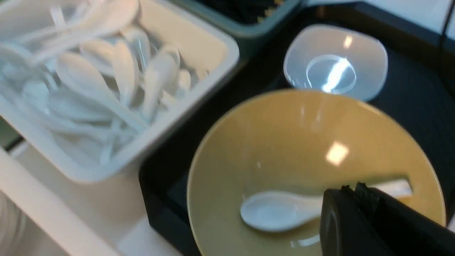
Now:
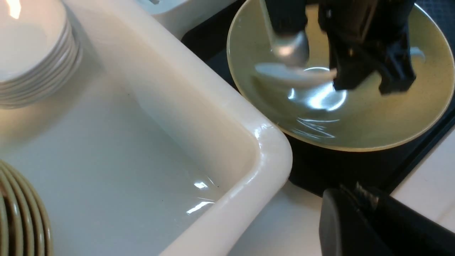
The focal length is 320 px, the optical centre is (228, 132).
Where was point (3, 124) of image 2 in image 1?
out of view
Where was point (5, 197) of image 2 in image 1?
out of view
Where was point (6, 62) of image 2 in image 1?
out of view
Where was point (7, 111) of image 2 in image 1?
out of view
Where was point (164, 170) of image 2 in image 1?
out of view
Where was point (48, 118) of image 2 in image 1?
out of view
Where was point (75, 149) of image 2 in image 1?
out of view
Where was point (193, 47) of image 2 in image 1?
[156, 181]
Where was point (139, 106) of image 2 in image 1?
out of view
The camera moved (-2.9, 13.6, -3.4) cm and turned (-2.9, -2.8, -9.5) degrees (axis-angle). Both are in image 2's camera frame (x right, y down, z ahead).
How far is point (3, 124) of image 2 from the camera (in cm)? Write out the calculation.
In image 1: out of view, so can't triangulate
Depth by eye ≈ 37.4 cm
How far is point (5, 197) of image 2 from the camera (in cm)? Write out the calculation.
In image 1: out of view, so can't triangulate
Depth by eye ≈ 21.4 cm
